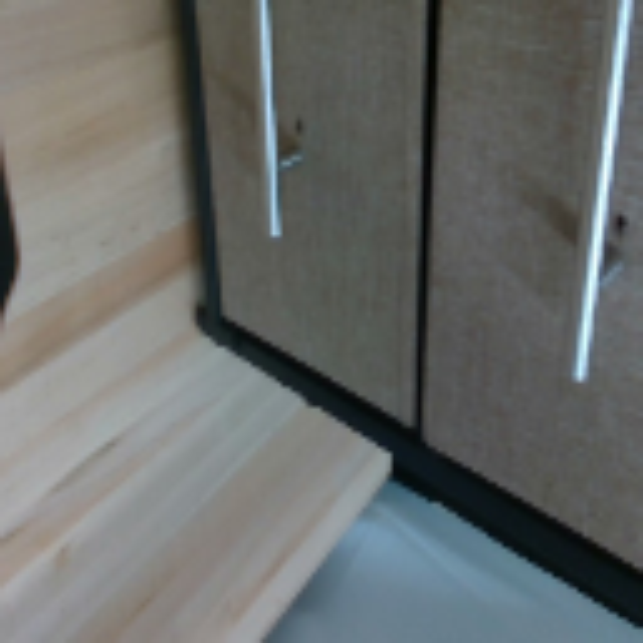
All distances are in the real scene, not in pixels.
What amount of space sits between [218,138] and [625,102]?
294 millimetres

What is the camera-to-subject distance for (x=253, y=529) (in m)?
0.672

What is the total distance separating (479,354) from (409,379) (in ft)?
0.192

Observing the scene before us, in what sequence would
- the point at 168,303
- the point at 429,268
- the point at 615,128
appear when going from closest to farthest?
the point at 615,128, the point at 429,268, the point at 168,303

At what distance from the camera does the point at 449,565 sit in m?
0.823

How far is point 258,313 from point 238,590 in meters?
0.278

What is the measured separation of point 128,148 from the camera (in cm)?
47.9

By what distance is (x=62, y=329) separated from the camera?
0.463 metres

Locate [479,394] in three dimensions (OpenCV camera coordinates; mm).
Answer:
(96, 34, 380)

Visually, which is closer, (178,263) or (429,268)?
(429,268)

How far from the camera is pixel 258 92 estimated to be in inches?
16.24

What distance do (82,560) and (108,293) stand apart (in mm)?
166

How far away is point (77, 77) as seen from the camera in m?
0.439

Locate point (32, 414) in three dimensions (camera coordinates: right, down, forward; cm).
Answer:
(-21.1, 5.1, 45.6)

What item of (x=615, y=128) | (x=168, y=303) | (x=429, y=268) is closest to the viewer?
(x=615, y=128)

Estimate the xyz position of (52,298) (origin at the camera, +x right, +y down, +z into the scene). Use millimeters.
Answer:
(-195, -12, 453)

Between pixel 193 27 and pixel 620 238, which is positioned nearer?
pixel 620 238

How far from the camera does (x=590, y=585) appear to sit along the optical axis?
0.361 m

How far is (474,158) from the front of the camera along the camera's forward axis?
0.340 m

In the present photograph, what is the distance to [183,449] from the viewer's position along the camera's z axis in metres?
0.574

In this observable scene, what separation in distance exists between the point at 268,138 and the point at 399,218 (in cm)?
10.1

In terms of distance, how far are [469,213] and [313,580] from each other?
540 millimetres

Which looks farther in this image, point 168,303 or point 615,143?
point 168,303
